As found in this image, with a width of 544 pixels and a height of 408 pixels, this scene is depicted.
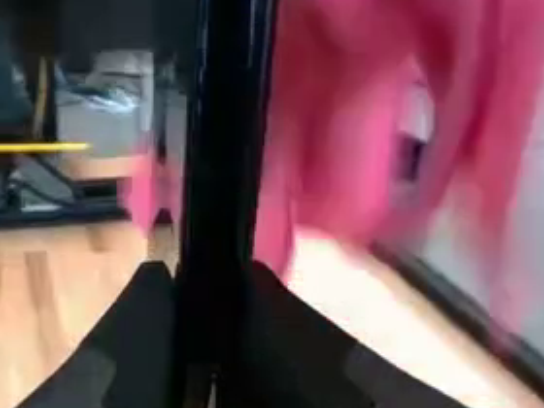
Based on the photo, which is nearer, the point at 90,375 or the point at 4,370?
the point at 90,375

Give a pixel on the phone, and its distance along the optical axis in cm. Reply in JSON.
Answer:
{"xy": [210, 67], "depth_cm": 8.2}

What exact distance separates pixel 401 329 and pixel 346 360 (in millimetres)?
491

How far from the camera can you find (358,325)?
54.5 cm

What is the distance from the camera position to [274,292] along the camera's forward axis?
3.64 inches

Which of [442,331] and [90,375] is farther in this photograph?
[442,331]

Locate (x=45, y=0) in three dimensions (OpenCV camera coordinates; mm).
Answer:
(-60, -55, 159)

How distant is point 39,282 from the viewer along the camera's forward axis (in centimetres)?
53.5

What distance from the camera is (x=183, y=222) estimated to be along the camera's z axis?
0.088 m

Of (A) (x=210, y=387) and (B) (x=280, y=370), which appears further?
(A) (x=210, y=387)

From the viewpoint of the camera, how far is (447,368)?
1.673ft

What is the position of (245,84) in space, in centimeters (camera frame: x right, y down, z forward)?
(-0.4, -1.6, 8.3)

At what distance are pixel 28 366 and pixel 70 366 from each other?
416 mm

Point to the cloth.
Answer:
(440, 49)

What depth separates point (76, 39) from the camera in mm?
164

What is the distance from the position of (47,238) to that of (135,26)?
1.628 feet

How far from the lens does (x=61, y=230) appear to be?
0.629 metres

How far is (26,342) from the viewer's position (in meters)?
0.459
